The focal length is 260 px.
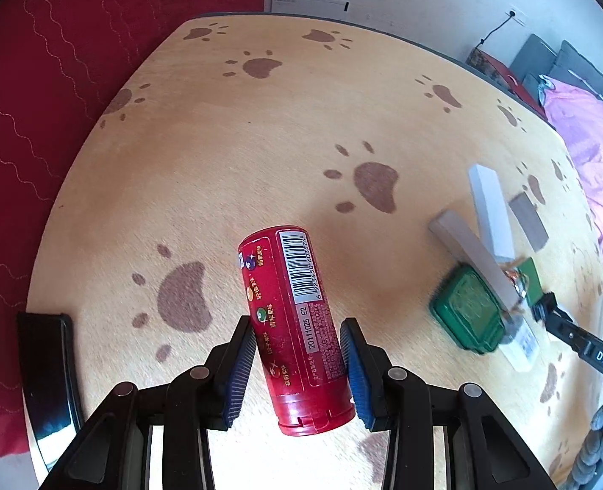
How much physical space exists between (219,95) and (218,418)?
24.4cm

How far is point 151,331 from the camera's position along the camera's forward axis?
0.138 m

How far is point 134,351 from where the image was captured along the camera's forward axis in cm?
13.2

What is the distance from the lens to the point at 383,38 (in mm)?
284

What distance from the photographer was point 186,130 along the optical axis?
7.42 inches

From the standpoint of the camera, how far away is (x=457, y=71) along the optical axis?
287 millimetres

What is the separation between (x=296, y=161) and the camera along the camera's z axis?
7.37 inches

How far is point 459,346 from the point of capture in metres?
0.156

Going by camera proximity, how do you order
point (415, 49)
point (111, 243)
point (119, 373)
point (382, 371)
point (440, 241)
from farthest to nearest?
point (415, 49) > point (440, 241) > point (111, 243) > point (119, 373) > point (382, 371)

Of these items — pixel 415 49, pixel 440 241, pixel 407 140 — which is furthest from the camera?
pixel 415 49

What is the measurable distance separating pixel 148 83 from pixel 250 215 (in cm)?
21.1

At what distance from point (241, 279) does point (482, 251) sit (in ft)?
0.530

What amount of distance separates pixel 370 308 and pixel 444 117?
227 mm

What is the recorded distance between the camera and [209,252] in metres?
0.159

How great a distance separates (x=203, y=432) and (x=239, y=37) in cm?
37.3

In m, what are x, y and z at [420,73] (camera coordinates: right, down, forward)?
(0.155, -0.223, 0.259)

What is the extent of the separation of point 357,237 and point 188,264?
11.1 centimetres

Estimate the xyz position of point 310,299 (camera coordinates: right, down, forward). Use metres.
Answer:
(0.004, 0.022, 0.104)

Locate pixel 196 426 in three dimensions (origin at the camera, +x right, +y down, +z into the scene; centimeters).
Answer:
(-2.7, 4.6, 5.1)

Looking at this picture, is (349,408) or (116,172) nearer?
(349,408)

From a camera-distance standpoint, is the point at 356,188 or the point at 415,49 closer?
the point at 356,188

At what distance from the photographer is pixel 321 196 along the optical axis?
18.0 cm

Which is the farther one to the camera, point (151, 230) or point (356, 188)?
point (356, 188)
